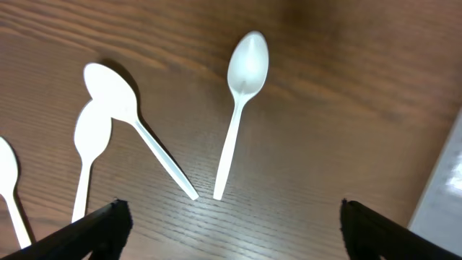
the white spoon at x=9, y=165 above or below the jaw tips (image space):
above
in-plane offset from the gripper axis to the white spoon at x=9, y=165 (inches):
left by 9, down by 3
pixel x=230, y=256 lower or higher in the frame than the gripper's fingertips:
lower
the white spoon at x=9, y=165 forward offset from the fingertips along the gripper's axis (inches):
5
